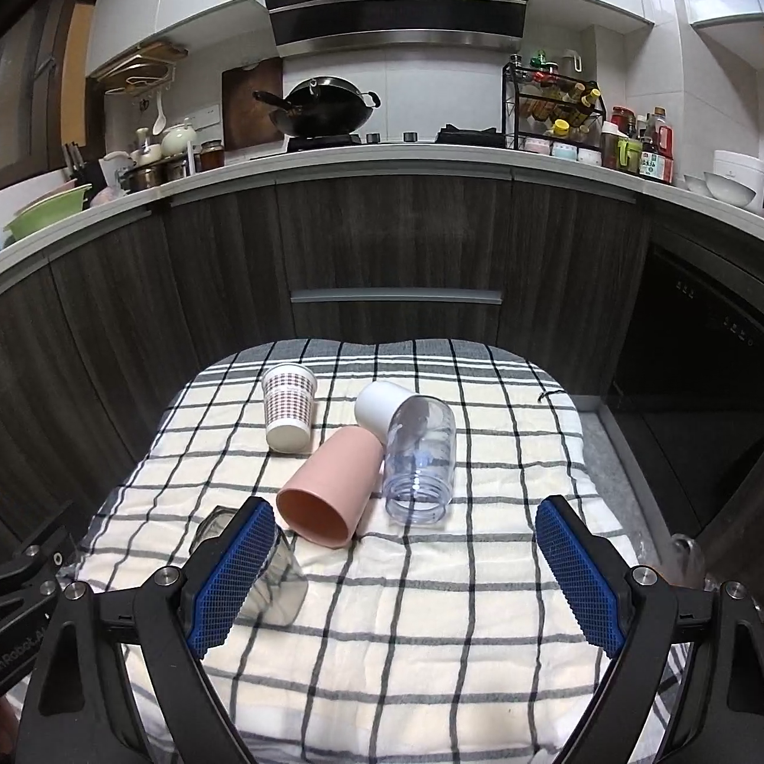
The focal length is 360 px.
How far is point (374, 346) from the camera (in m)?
0.607
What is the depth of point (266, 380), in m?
0.432
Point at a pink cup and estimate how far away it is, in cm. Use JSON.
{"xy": [329, 490], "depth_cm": 28.7}
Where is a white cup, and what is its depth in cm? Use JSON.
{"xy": [378, 403], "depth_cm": 39.5}
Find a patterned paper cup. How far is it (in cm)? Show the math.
Pixel: (289, 406)
Endpoints: (264, 408), (315, 408)
Apparent span = 315 - 264 = 51 px
Physical span ≈ 6.1 cm
Depth = focal length × physical span / apparent span = 360 × 6.1 / 51 = 43.1 cm
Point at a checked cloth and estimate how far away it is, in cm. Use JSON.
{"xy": [429, 615], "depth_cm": 26.2}
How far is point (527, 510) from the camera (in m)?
0.344
